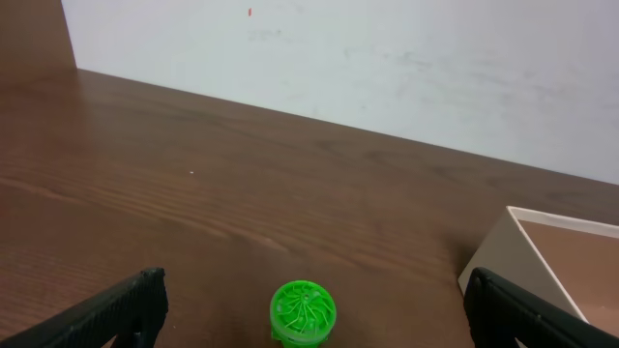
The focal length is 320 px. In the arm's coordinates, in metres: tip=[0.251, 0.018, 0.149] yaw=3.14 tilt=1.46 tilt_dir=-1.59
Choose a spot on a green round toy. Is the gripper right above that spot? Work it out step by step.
Green round toy: at (302, 303)
Where the gripper would land: below the picture
Offset right in the picture ≈ 0.018 m
Offset up in the picture ≈ 0.090 m
Picture right, in the arm's axes = (cos(yaw), sin(yaw)) = (cos(3.14), sin(3.14)) = (-1.000, 0.002)
Picture up, in the arm's axes = (-sin(yaw), cos(yaw)) = (-0.002, -1.000)
Move = offset right × picture right + offset up × picture up = 0.018 × (-1.000, 0.002) + 0.090 × (-0.002, -1.000) = (-0.018, -0.090) m
Target = tip + move = (0.251, 0.018) + (-0.018, -0.090) = (0.233, -0.072) m
Length of the move = √((-0.018)² + (-0.090)²) = 0.092 m
Lined up (within 0.02 m)? 0.092 ≥ 0.02, so no
